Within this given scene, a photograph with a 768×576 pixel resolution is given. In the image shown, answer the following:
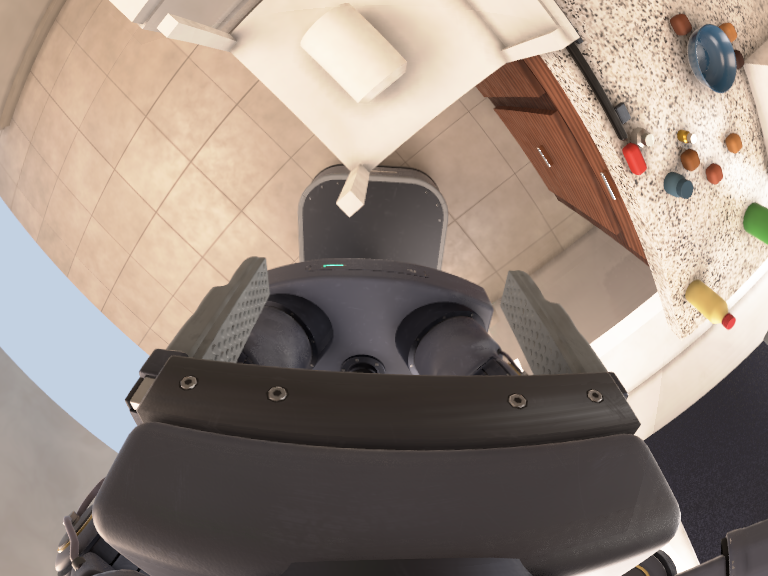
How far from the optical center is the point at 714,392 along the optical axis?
113.1cm

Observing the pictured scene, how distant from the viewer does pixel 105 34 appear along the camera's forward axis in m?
0.92

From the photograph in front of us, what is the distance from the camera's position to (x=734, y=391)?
1.04 metres

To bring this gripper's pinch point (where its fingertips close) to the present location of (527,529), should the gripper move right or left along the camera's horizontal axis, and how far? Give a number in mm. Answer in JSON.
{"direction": "right", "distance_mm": 21}

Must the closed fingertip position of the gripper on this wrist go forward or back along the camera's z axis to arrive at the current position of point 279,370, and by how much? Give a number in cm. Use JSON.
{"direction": "back", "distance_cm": 8.8}

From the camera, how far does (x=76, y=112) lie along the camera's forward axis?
42.03 inches

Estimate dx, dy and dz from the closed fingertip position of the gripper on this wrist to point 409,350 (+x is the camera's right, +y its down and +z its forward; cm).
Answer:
(4.1, 10.8, 43.3)

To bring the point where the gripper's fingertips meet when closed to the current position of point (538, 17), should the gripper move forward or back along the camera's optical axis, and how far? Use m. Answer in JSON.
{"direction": "forward", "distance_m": 0.166}

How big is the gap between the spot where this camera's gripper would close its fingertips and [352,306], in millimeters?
460

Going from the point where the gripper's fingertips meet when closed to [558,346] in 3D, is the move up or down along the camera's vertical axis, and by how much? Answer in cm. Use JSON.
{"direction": "down", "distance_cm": 2.2}

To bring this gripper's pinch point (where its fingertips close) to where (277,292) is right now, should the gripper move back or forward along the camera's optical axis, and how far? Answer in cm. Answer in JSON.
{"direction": "forward", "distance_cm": 44.2}

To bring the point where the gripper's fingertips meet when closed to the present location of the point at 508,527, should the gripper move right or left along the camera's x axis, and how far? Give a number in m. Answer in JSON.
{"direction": "right", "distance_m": 0.018}

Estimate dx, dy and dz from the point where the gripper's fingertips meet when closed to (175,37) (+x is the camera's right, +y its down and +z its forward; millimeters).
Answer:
(-267, -317, 162)

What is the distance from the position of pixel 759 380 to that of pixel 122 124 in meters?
3.03

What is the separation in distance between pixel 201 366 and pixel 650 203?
65.1 cm

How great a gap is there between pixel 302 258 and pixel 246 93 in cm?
65.7

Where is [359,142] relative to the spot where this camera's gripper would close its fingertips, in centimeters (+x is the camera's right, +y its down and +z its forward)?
(-4.3, -24.5, 41.3)

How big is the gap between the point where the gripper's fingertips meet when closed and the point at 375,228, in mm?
976

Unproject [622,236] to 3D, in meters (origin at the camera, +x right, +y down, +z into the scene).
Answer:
(0.647, -0.140, 0.822)

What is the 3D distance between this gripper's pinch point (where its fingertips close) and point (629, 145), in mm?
492
